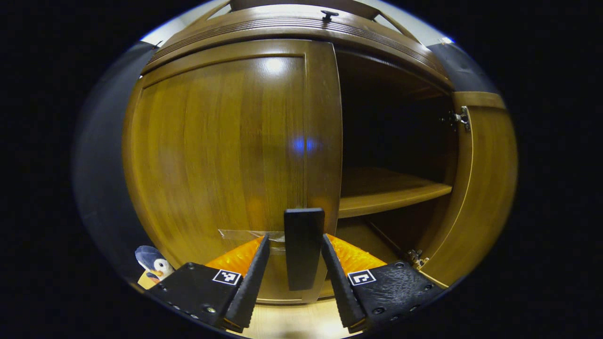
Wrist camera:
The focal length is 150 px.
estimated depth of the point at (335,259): 8.5 centimeters
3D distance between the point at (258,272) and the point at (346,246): 7.1 centimeters
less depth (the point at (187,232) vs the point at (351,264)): The point at (351,264)
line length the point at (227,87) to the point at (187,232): 17.8 centimeters
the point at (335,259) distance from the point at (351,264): 1.2 centimeters
